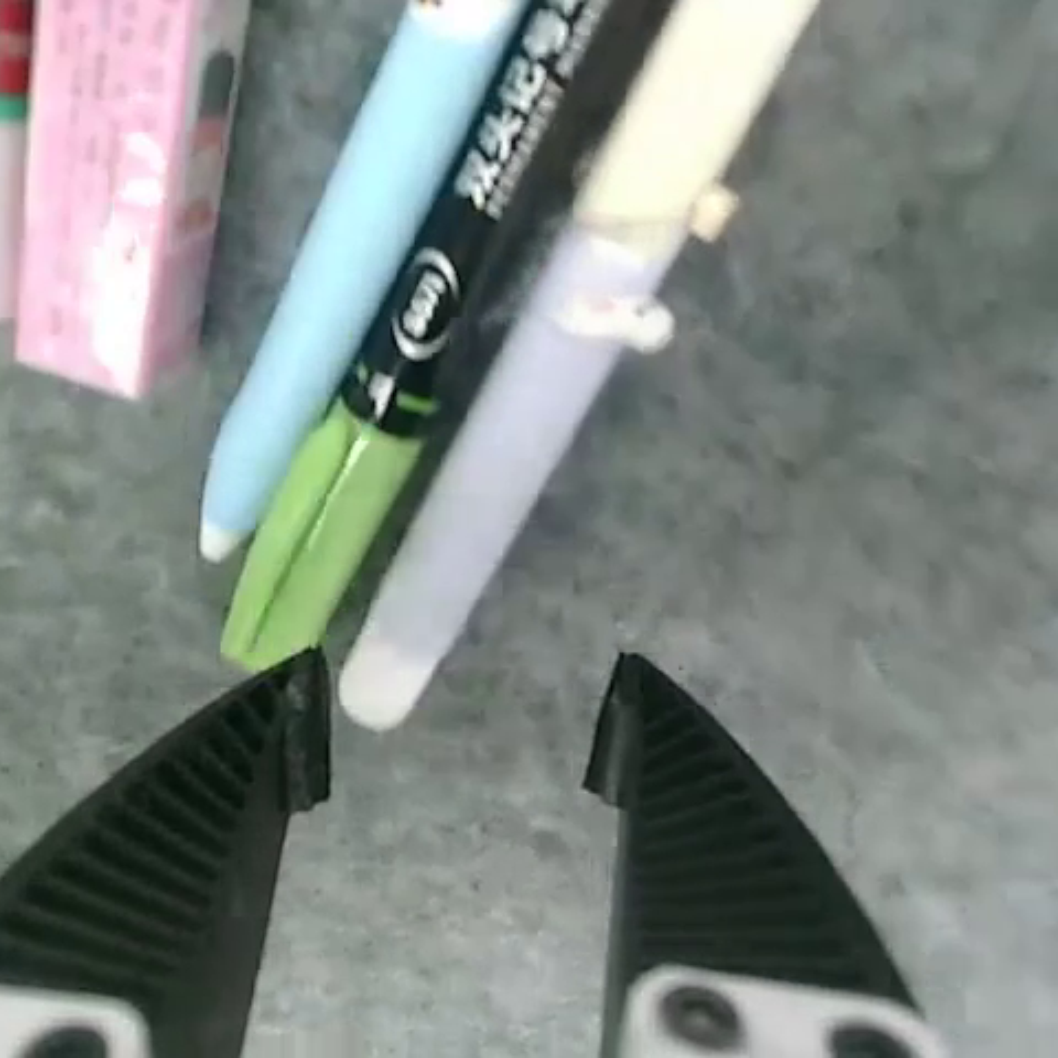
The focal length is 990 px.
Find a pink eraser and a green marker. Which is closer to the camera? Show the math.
Pink eraser: at (135, 78), depth ≈ 10.0 cm
Green marker: at (349, 472), depth ≈ 12.2 cm
Comparison: 10.0 < 12.2
Answer: pink eraser
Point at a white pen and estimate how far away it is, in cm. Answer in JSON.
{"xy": [653, 192], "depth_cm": 10.3}
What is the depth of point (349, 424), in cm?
11.9
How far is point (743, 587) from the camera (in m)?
0.14
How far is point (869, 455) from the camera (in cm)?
12.6
